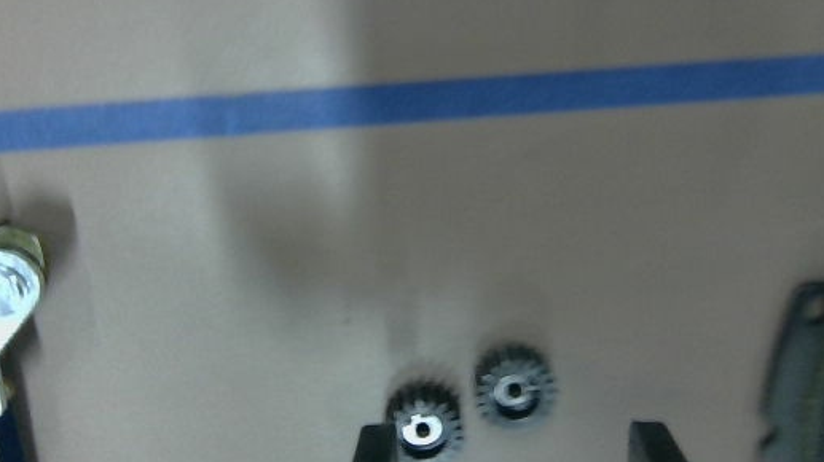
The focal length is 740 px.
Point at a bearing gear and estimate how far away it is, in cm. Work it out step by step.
Pixel: (517, 387)
Opposite edges: (516, 344), (516, 426)
Size in pixels = 426 - 344 = 82 px
Physical size ~ 2.5 cm
Distance = focal length * physical size / size in pixels = 740 * 2.5 / 82 = 22.6 cm
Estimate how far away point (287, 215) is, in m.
0.200
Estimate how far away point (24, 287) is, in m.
0.182
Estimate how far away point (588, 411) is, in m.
0.219
